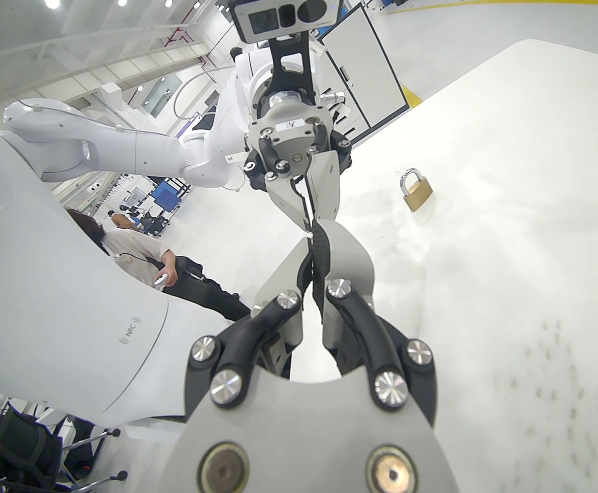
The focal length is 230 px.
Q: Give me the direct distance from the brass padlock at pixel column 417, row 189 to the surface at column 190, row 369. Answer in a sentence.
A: The Euclidean distance from the brass padlock at pixel column 417, row 189 to the surface at column 190, row 369 measures 35.7 centimeters.
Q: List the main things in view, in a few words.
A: Two robot grippers, white robot arm, padlock, white table, person, office chair
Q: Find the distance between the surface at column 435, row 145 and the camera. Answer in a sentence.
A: Along the camera's viewing axis, the surface at column 435, row 145 is 40.6 centimeters out.
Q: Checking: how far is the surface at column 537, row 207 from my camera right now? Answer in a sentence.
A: The camera depth at the surface at column 537, row 207 is 23.2 centimeters.
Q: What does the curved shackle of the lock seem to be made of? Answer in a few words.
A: Shiny silver metal
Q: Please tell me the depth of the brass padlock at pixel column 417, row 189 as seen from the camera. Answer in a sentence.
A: The brass padlock at pixel column 417, row 189 lies at roughly 33.4 centimeters from the camera.
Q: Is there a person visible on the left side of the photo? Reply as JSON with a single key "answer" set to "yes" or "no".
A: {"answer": "yes"}
